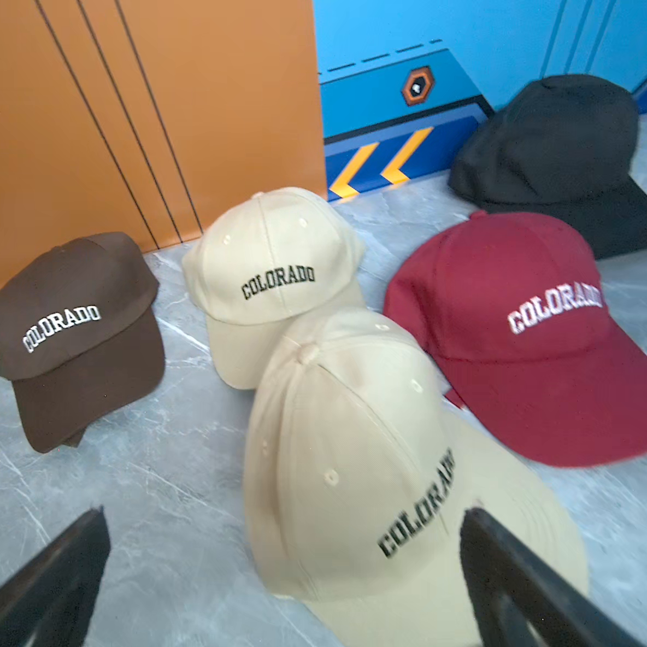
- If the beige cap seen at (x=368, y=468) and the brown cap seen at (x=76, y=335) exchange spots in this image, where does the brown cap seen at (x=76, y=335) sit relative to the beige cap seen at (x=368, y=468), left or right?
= right
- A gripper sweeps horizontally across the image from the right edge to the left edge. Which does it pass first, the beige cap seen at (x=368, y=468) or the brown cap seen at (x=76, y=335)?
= the beige cap
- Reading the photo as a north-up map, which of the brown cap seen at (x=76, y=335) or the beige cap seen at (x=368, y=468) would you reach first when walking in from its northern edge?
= the brown cap
